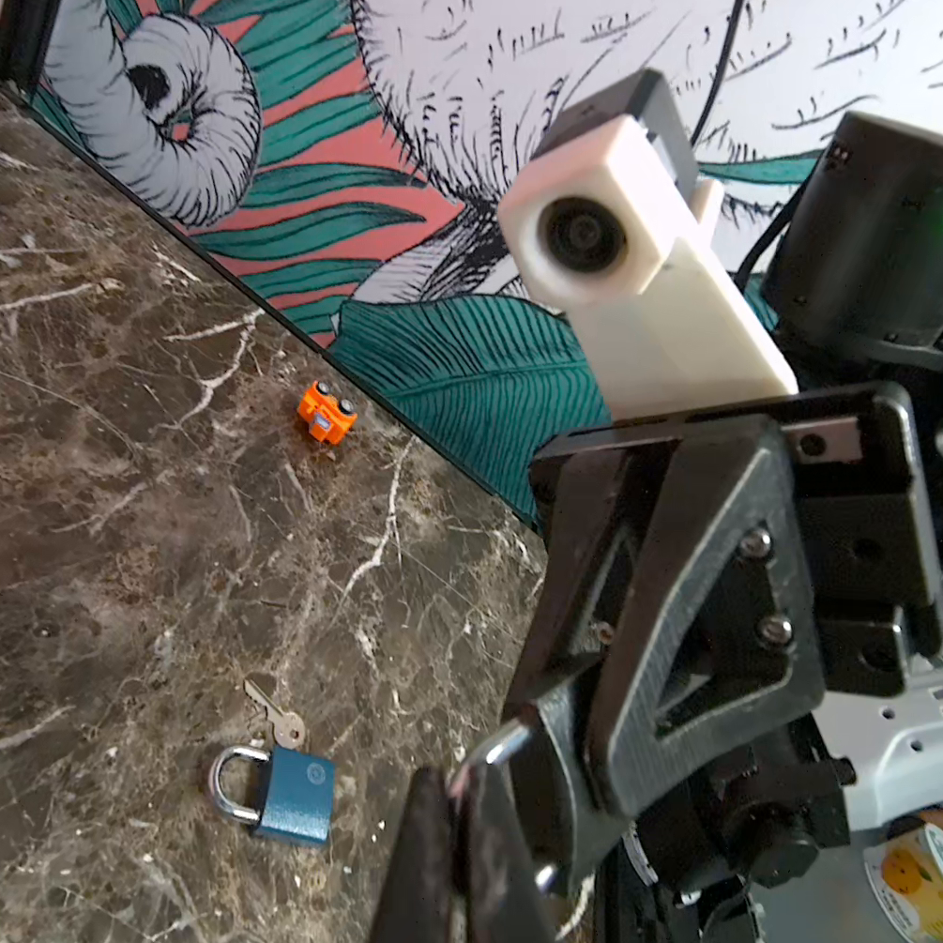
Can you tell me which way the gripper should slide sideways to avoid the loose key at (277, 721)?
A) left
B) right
B)
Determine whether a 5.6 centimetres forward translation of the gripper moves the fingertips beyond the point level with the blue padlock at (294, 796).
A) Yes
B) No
B)
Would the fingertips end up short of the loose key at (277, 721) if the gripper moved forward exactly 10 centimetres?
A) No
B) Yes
B)
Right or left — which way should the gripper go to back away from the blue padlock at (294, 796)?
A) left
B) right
B)
